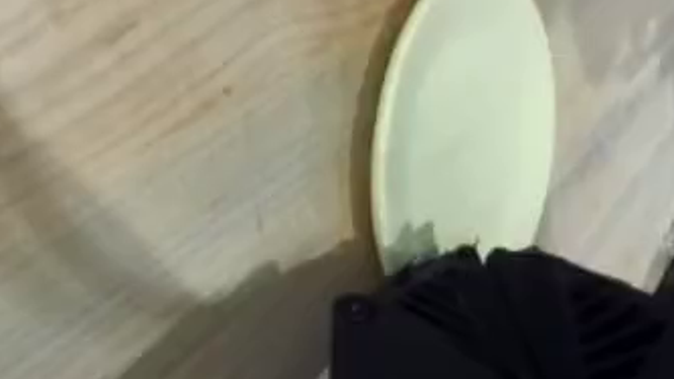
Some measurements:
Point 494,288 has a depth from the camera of 170 millimeters.
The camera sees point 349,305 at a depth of 161 millimeters.
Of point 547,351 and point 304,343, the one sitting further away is point 304,343.
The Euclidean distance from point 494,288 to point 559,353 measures 25 millimeters.
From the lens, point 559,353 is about 148 millimeters away.
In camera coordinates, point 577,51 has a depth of 313 millimeters.
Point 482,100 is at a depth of 239 millimeters.
